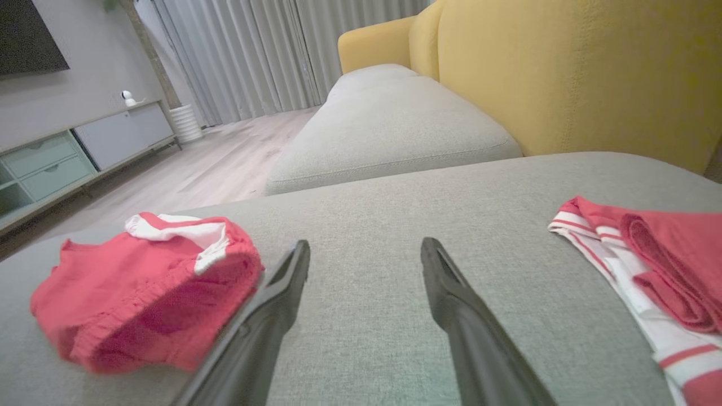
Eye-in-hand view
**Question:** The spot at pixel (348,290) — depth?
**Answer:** 20.9cm

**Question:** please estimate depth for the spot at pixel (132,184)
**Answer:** 207.3cm

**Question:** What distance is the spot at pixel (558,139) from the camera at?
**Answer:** 49.2cm

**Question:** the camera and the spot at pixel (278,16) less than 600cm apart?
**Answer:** Yes

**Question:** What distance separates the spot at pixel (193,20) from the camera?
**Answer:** 301.2cm

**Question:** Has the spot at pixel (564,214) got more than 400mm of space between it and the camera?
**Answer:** No

